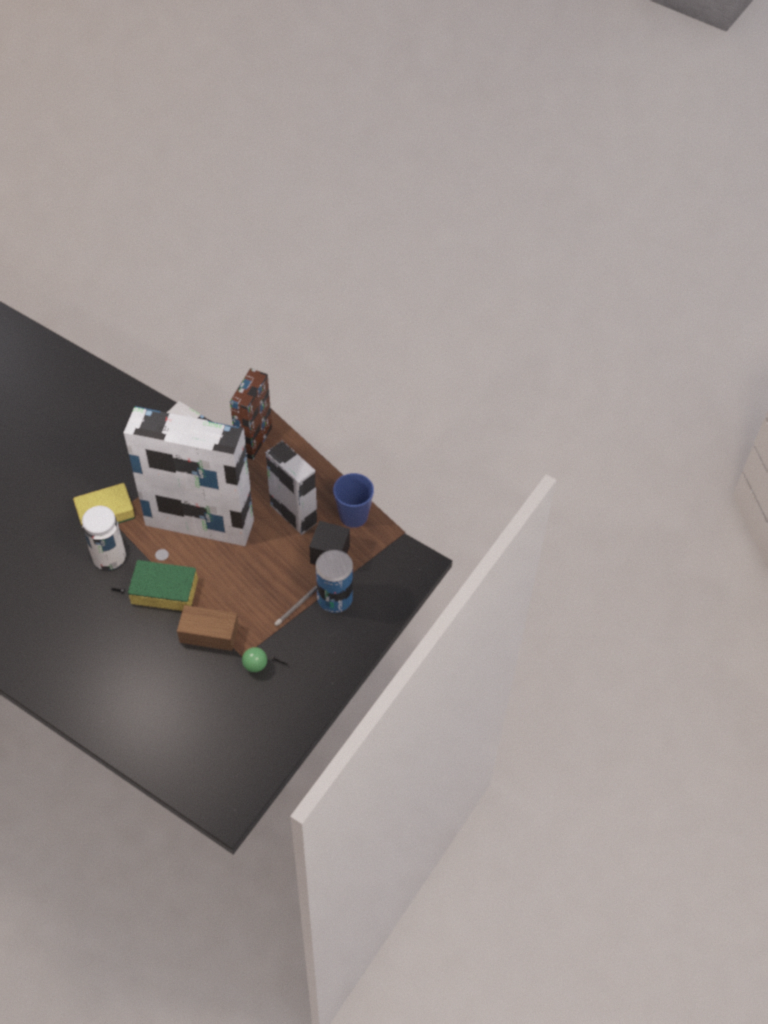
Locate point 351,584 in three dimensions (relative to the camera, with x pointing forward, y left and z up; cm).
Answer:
(248.3, 5.9, -13.2)

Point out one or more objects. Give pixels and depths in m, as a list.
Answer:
- sponge (162, 585): 2.510 m
- box (252, 410): 2.610 m

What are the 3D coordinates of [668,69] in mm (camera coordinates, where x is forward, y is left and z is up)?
(4797, -1001, 1556)

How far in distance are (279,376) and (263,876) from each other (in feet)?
4.902

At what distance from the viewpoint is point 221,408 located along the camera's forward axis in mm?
3930

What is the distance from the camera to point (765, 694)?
345.8 centimetres

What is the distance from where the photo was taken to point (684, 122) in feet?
15.239

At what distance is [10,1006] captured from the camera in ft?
9.851

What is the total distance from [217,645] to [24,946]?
1079 mm

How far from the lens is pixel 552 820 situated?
10.704 ft

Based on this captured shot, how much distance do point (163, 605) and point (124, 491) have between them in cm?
25.7

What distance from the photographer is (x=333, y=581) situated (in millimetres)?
2432

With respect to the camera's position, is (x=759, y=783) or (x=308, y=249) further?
(x=308, y=249)

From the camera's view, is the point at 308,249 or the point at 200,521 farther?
the point at 308,249

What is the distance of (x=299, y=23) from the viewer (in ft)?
16.072

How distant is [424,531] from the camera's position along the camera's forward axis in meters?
3.710

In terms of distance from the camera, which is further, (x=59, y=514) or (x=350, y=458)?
(x=350, y=458)

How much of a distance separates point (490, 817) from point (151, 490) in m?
1.272
